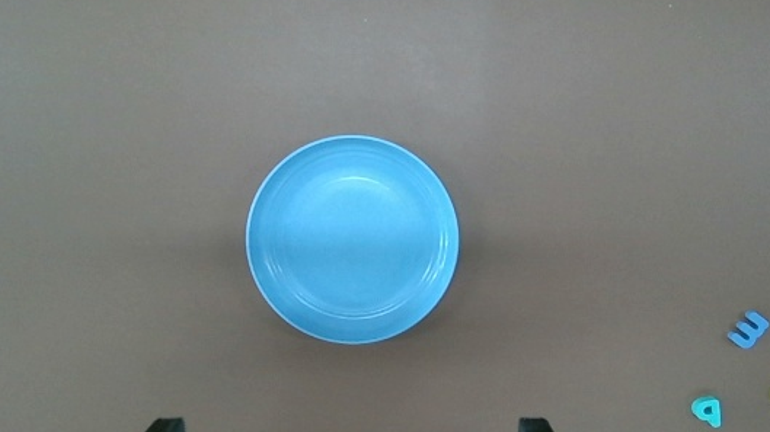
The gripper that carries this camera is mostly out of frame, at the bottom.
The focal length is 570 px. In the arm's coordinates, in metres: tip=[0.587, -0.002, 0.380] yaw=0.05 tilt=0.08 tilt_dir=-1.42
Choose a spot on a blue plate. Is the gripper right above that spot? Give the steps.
Blue plate: pixel (350, 236)
Where the gripper would land: (374, 216)
Error right in the image ≈ -0.024 m
Error up in the image ≈ -0.018 m
Image right, in the arm's axes = (cos(yaw), sin(yaw)) = (cos(0.05), sin(0.05)) = (0.999, 0.050)
Image up, in the arm's axes = (-sin(yaw), cos(yaw)) = (-0.050, 0.999)
Move = error right * image right + error up * image up = -0.024 * (0.999, 0.050) + (-0.018) * (-0.050, 0.999) = (-0.023, -0.019) m
Goal = tip + move = (0.587, -0.002) + (-0.023, -0.019) = (0.564, -0.021) m
Distance to move = sqrt((-0.023)^2 + (-0.019)^2) = 0.030 m
Lined up (within 0.02 m)? 0.030 >= 0.02, so no
